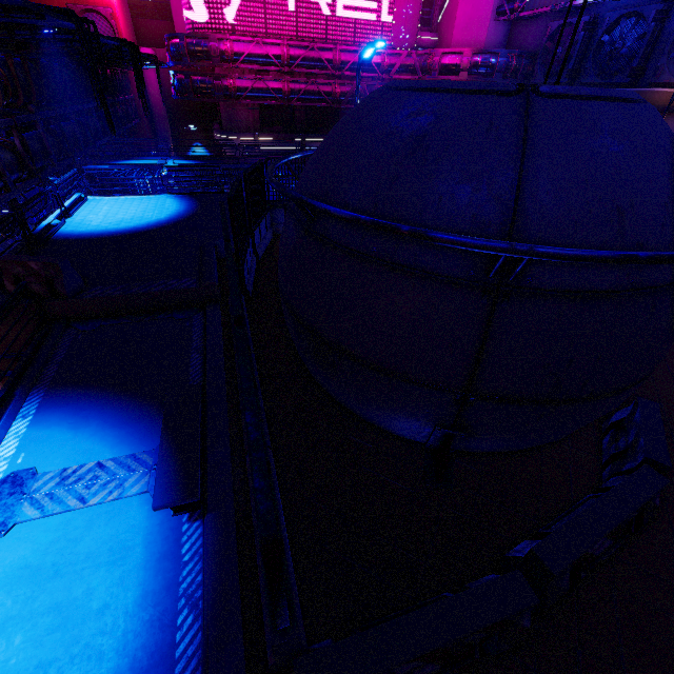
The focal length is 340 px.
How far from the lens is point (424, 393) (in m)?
4.79

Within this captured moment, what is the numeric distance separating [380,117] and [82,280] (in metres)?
8.33

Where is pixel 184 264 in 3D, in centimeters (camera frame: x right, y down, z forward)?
(-456, -216, 1010)

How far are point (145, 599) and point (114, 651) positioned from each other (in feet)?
1.59

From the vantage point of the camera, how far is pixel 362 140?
4762mm

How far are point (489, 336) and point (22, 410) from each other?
815 cm

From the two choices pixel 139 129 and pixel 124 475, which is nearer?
pixel 124 475

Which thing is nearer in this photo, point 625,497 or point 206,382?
point 625,497

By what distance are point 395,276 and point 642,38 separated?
3292 centimetres

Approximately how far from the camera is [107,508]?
4938 mm

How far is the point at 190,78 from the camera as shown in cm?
3077

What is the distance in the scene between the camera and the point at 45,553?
14.6 ft

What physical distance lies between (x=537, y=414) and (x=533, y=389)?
0.58 metres

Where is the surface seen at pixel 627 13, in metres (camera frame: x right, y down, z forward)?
(19.80, -22.10, 23.00)

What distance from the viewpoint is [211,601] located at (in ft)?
13.1

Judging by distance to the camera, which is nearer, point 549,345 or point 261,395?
point 549,345

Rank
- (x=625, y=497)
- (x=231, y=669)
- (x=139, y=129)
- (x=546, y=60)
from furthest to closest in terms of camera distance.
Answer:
(x=139, y=129)
(x=546, y=60)
(x=625, y=497)
(x=231, y=669)

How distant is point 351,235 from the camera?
461cm

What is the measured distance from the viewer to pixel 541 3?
88.3 feet

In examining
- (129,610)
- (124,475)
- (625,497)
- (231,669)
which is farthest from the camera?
(124,475)

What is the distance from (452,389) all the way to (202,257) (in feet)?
28.8

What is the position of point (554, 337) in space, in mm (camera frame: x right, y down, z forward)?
(2611, 6, 4047)

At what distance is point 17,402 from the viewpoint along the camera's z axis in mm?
6316
